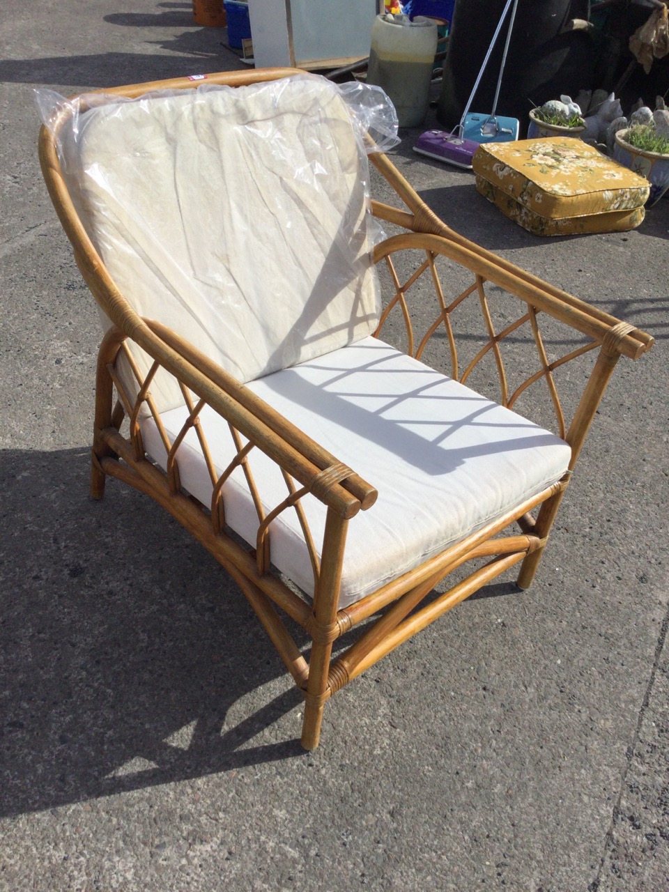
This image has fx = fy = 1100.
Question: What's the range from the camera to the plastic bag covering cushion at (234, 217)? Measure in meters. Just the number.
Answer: 1.97

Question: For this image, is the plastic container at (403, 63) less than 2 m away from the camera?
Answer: nope

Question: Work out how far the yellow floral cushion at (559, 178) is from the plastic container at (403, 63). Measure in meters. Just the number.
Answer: 0.88

